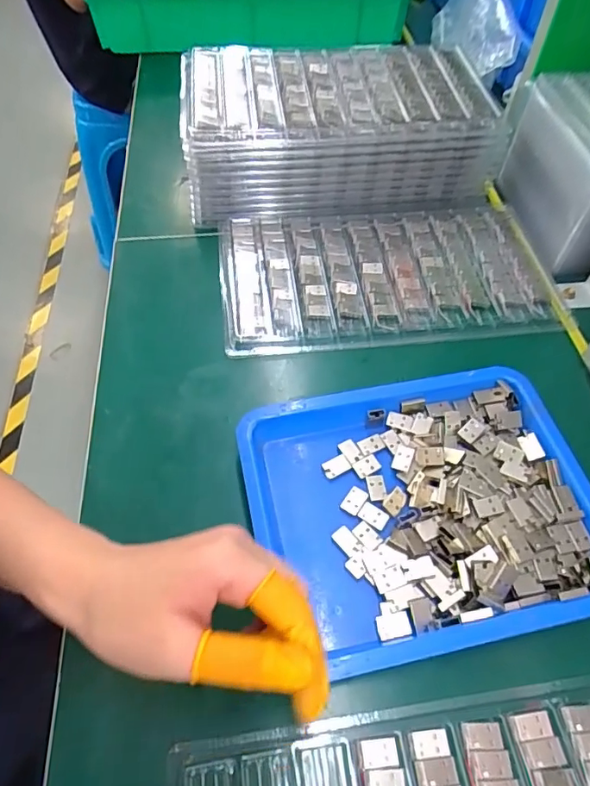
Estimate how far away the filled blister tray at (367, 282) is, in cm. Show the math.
Edge pixels: (221, 288), (538, 273)
Physical size ~ 28.8 cm
Apparent size = sqrt((538 - 221)**2 + (288 - 273)**2) = 317 px
Focal length ~ 510 px
Depth = focal length * physical size / apparent size = 510 * 28.8 / 317 = 46.3 cm
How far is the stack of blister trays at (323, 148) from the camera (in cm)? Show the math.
Edge pixels: (181, 146), (504, 117)
Physical size ~ 33.1 cm
Apparent size = sqrt((504 - 181)**2 + (146 - 117)**2) = 324 px
Depth = focal length * physical size / apparent size = 510 * 33.1 / 324 = 52.1 cm
